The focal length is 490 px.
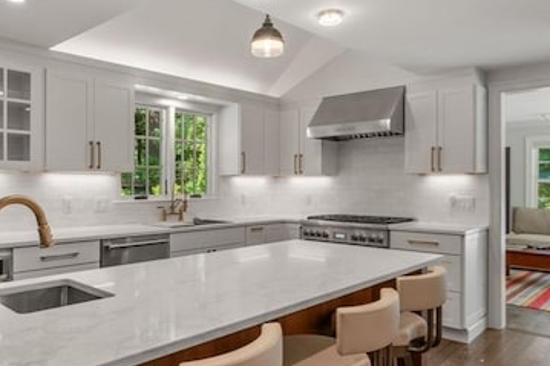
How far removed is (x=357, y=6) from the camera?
2987mm

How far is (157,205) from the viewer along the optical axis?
4.79m

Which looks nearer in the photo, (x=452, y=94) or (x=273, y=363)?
(x=273, y=363)

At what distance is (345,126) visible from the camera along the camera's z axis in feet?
16.1

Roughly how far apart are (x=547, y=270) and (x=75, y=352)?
6742 mm

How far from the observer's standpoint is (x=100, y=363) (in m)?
1.11

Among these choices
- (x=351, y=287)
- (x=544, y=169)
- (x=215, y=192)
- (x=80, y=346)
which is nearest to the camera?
(x=80, y=346)

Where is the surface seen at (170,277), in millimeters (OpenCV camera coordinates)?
(-454, 410, 2067)

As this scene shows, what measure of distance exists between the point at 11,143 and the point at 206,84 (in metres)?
2.02

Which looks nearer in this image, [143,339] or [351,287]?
[143,339]

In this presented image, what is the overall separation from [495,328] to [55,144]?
4.18 meters

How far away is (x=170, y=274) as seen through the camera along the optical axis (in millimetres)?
2128

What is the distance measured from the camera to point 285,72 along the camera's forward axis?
18.7 ft

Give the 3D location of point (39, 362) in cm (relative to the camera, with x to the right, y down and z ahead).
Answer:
(-56, 42, 111)

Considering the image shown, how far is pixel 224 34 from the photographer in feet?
15.5

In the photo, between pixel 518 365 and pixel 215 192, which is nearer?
pixel 518 365

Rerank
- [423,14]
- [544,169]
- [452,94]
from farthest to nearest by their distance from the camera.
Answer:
[544,169]
[452,94]
[423,14]

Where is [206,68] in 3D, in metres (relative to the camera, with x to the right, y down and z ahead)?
(-0.73, -1.20, 5.05)

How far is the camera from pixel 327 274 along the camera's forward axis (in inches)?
84.2

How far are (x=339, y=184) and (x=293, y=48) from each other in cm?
161

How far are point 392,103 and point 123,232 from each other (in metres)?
2.78

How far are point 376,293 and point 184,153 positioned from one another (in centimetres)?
313

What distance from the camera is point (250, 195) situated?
5832 millimetres
